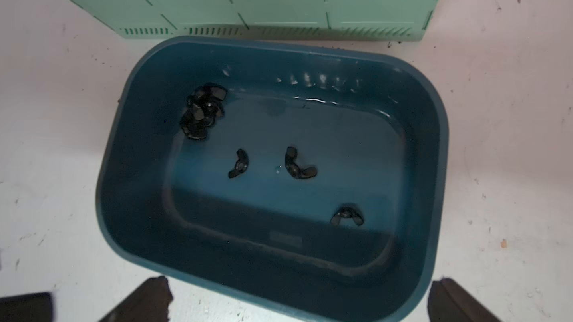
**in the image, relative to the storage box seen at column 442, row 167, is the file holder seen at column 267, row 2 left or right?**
left

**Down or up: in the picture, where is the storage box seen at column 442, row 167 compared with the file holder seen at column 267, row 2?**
down

